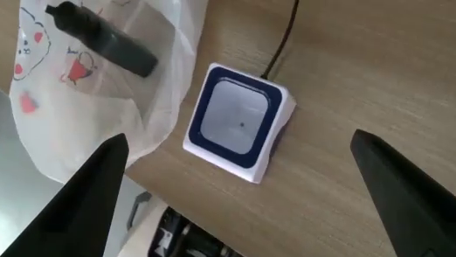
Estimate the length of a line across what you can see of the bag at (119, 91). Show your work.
Physical size ≈ 21.0 cm
Edges: (10, 91), (186, 91)
Size in pixels = 186 - 10 = 176 px
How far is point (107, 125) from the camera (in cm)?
39.8
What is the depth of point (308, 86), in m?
0.32
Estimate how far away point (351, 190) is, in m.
0.30
